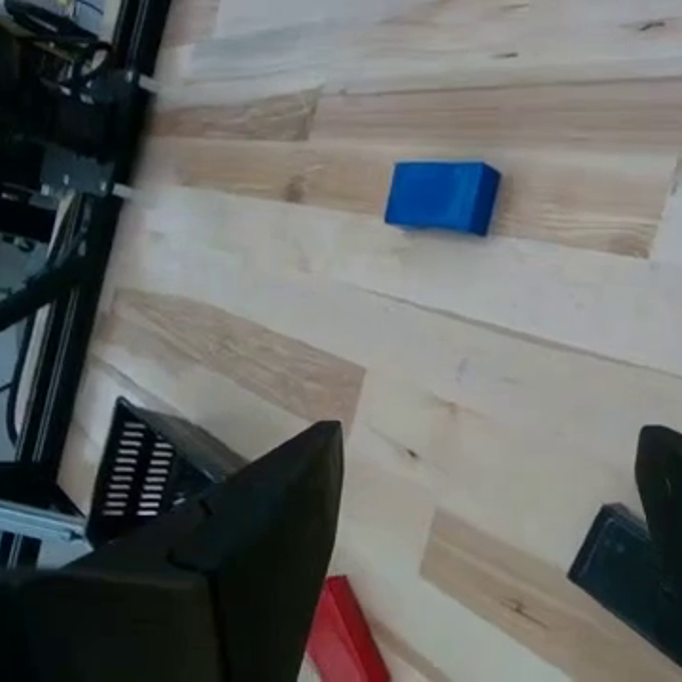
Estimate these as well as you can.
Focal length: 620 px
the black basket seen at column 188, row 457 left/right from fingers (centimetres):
left 15.9
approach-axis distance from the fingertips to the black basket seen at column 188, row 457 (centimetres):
22.6
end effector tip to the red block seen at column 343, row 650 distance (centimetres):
26.0
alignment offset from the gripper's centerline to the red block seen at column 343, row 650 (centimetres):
left 5.8 / down 20.6
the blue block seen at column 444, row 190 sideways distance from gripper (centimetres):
left 0.6
